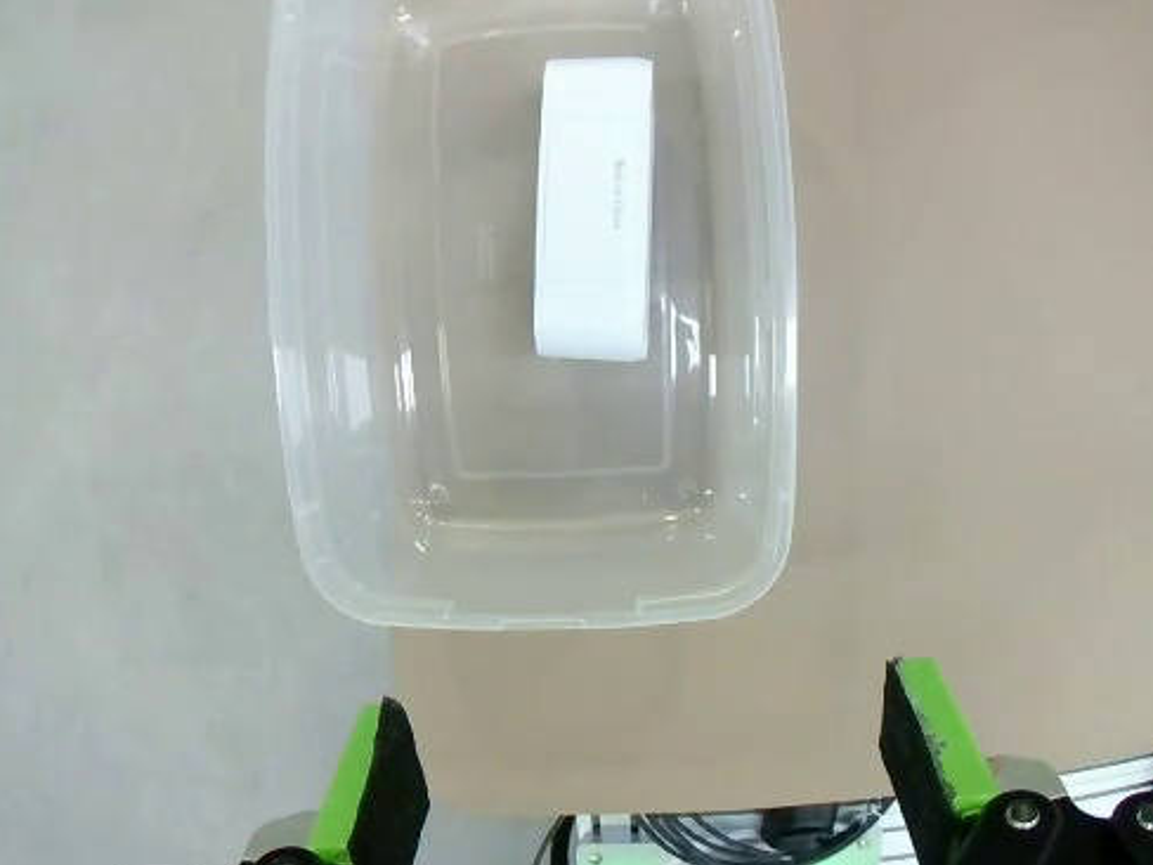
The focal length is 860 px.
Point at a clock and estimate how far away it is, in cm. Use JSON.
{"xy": [596, 209], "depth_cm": 35.1}
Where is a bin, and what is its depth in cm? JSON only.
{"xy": [535, 599], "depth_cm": 36.5}
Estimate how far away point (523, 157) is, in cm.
41.9
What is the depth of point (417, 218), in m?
0.43
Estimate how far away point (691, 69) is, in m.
0.41
